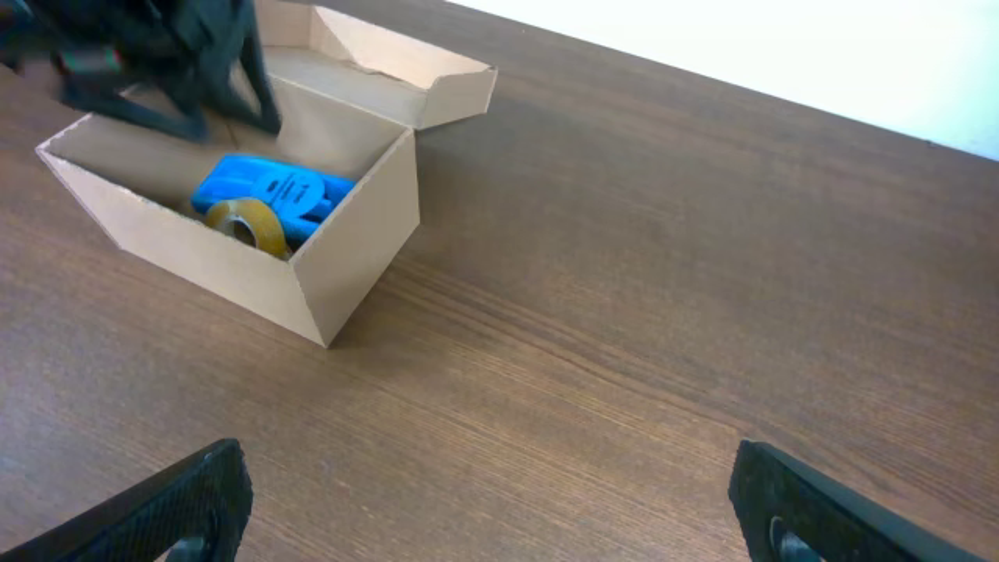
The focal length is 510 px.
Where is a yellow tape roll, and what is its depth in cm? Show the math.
Location: (241, 217)
Opposite edges: (214, 204), (284, 236)
Apparent size = √((284 − 214)² + (236 − 204)²) = 77 px
Real size ≈ 5.5 cm
Distance = focal length × real size / apparent size = 510 × 5.5 / 77 = 36.4 cm
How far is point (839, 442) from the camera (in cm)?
35.0
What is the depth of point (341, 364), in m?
0.356
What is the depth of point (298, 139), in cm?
41.6
